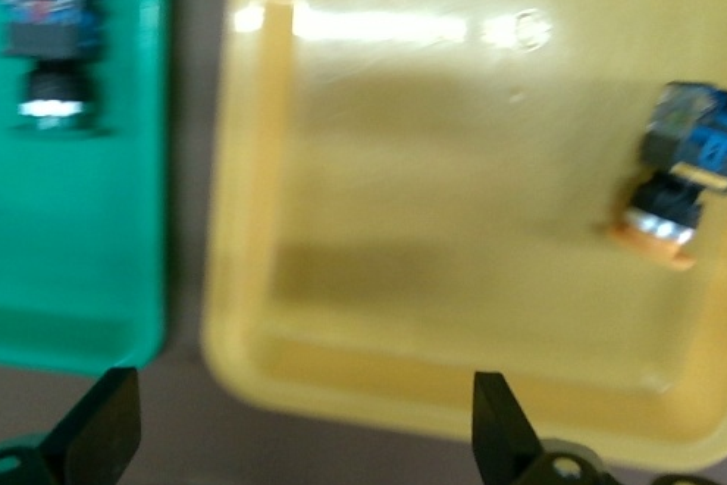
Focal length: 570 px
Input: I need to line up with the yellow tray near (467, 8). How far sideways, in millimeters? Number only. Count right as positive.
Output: 67
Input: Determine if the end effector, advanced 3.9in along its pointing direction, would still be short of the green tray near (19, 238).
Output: Yes.
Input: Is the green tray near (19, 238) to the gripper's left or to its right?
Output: left
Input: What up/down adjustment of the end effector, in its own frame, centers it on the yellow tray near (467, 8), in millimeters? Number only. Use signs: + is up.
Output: 126
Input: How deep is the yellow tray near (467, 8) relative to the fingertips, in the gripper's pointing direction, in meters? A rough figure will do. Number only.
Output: 0.11
